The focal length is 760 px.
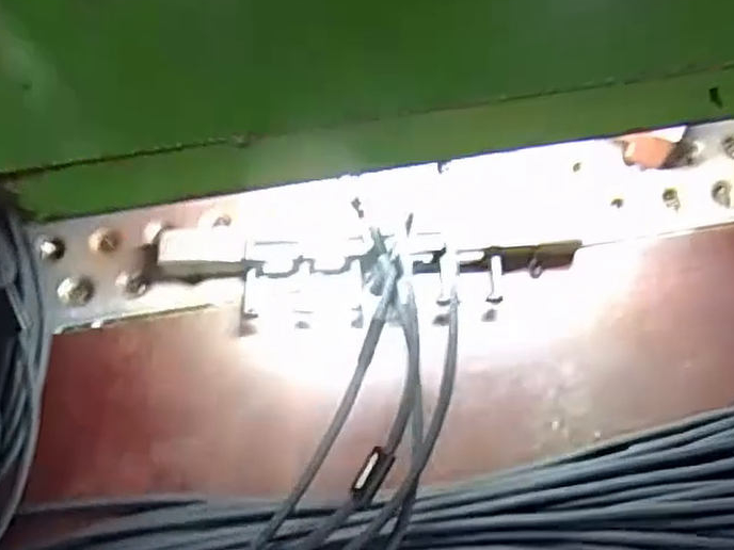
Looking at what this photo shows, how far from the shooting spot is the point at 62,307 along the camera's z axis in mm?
330

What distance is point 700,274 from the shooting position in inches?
13.19

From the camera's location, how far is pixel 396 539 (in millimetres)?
272

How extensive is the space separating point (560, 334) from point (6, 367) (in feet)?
0.745

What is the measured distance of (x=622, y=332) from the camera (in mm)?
325

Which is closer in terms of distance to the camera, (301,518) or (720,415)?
(301,518)

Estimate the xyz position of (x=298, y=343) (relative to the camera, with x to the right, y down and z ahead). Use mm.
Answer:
(-29, 29, 318)

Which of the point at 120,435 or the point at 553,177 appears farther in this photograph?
the point at 553,177

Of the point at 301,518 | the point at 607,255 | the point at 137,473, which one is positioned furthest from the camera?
the point at 607,255

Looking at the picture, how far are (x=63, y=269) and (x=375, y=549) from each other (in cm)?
17.8

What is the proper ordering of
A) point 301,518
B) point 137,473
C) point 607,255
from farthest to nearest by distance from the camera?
point 607,255 → point 137,473 → point 301,518

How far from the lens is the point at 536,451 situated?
0.310m

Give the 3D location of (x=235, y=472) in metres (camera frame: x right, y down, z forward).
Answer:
(-0.053, 0.080, 0.305)

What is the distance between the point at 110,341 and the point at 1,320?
43 millimetres

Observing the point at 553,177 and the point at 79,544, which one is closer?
the point at 79,544

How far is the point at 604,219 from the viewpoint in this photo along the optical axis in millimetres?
344

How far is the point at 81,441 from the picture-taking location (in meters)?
0.308

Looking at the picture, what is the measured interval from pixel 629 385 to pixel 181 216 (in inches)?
8.17

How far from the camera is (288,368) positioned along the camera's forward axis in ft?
1.039

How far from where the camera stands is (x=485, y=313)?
13.03 inches

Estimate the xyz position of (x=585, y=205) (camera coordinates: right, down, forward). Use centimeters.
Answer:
(10.0, -3.2, 34.7)
